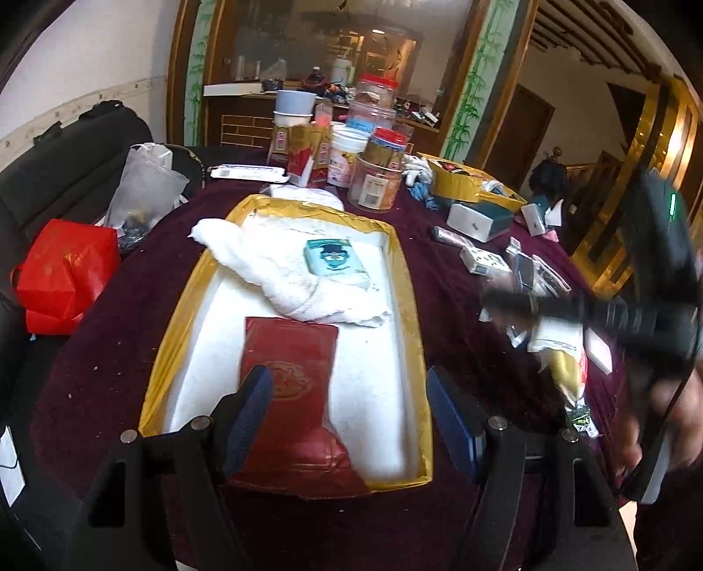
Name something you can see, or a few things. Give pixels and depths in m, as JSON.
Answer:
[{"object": "dark red flat packet", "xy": [292, 374], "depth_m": 0.163}, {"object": "rumpled white towel", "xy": [273, 264], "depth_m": 0.219}, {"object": "small teal tissue pack", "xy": [336, 262], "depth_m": 0.280}]

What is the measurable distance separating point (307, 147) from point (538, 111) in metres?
5.114

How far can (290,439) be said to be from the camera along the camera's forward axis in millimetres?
117

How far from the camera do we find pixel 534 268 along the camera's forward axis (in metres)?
0.355

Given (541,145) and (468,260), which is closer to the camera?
(468,260)

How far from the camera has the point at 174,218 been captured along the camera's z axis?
0.299m

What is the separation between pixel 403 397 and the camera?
8.15 inches

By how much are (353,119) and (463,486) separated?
58.3 cm

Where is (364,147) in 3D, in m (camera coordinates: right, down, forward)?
(0.027, -0.253, 0.409)

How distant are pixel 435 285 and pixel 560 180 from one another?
125.36 inches

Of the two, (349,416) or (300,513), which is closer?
(300,513)

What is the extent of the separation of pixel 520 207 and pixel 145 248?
80.6cm

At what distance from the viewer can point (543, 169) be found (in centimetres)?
220.9

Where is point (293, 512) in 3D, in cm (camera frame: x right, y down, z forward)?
(-3.5, 13.7, 12.9)

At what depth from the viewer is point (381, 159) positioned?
14.45 inches

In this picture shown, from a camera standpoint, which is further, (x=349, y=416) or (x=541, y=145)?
(x=541, y=145)

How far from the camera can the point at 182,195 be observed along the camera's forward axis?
2.575 feet

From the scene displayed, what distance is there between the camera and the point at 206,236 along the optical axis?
0.205m
